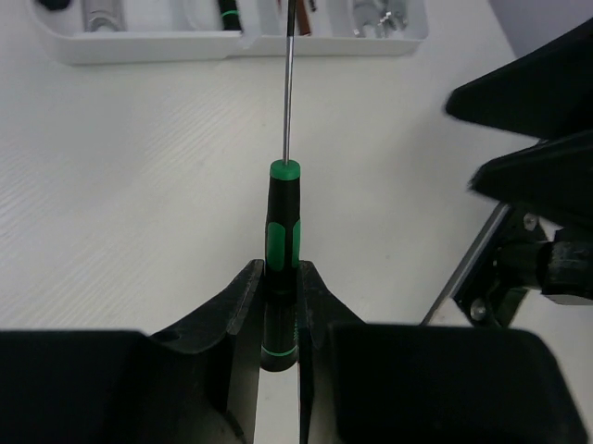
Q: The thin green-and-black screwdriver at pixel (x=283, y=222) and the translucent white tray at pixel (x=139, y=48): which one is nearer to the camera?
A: Pretty sure it's the thin green-and-black screwdriver.
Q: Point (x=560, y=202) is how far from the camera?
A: I'd say 12.7 centimetres.
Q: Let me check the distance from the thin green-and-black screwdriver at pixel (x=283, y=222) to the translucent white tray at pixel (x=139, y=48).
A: Close to 21.5 centimetres.
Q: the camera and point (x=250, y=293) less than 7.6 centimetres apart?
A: No
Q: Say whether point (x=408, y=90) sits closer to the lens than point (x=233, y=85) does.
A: No
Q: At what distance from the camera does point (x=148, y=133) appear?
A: Around 28.4 centimetres.
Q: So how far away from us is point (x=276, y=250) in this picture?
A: Somewhere near 12.5 centimetres.
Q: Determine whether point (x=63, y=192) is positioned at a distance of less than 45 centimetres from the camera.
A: Yes
